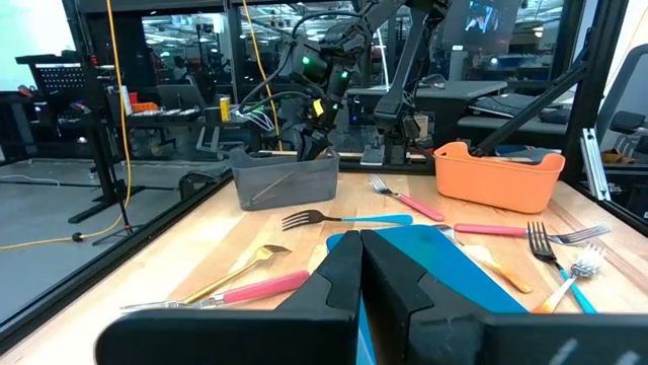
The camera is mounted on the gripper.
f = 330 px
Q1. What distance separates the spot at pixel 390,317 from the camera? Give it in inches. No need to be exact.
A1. That's 3 inches.

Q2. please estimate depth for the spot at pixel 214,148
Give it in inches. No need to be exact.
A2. 124 inches, roughly.

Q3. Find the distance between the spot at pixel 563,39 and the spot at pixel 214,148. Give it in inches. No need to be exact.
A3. They're about 144 inches apart.

